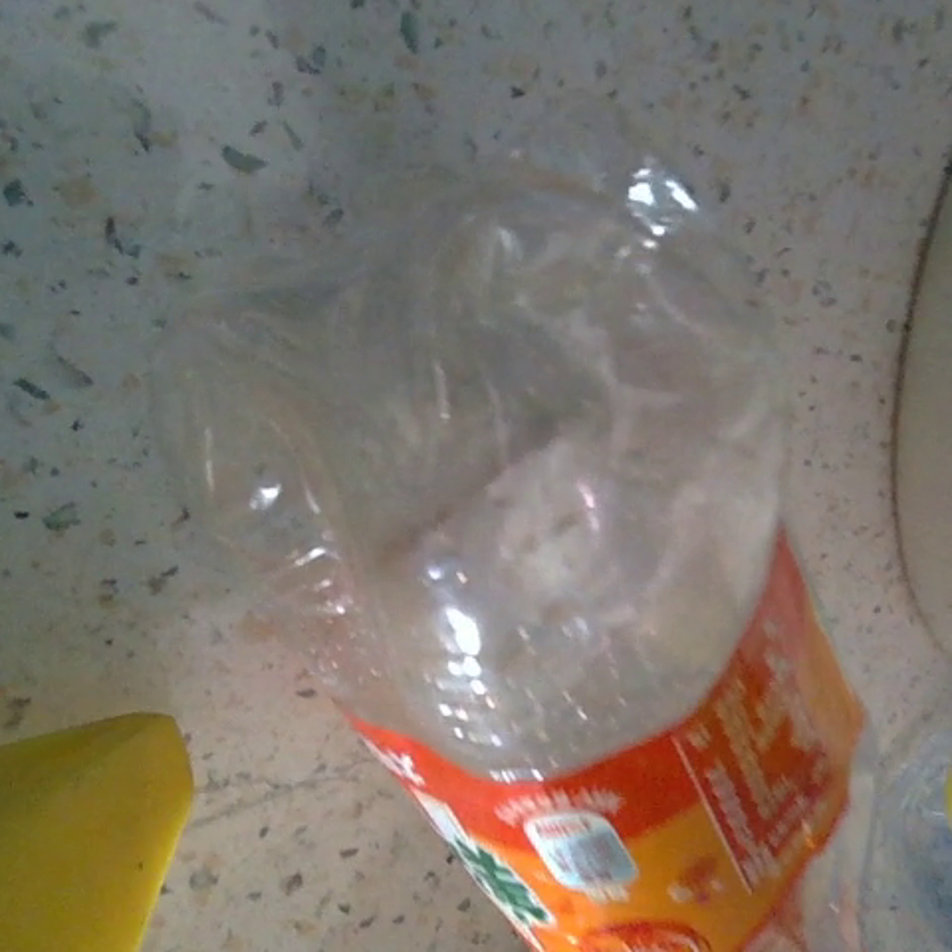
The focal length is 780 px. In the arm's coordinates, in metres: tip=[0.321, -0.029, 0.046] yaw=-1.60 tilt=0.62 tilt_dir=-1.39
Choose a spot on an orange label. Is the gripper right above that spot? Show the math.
Orange label: at (667, 847)
Going straight down, the gripper lands at: (565, 758)
Error right in the picture ≈ -0.002 m
Error up in the picture ≈ 0.005 m, after correcting for the viewing angle (in raw pixels, the point is below the landing spot)
Picture right, in the arm's axes = (cos(yaw), sin(yaw)) = (cos(-1.60), sin(-1.60)) = (-0.029, -1.000)
Picture up, in the arm's axes = (-sin(yaw), cos(yaw)) = (1.000, -0.029)
Move = error right × picture right + error up × picture up = -0.002 × (-0.029, -1.000) + 0.005 × (1.000, -0.029) = (0.005, 0.002) m
Goal = tip + move = (0.321, -0.029) + (0.005, 0.002) = (0.326, -0.027) m
Length of the move = √(0.005² + 0.002²) = 0.005 m
Lined up (within 0.02 m)? 0.005 < 0.02, so yes
